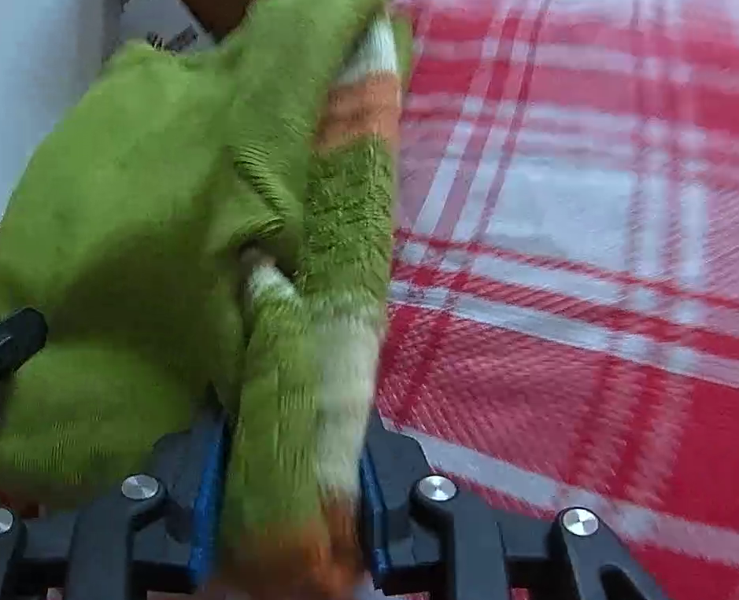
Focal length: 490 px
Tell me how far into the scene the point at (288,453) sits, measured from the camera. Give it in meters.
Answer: 0.089 meters
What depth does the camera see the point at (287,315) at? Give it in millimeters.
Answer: 105 millimeters
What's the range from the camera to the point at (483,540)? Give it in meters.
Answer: 0.070 meters
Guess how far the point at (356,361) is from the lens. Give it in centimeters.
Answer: 10.5 centimeters
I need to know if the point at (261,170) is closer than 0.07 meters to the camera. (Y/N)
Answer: N
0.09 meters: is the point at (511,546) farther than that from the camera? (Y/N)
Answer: N
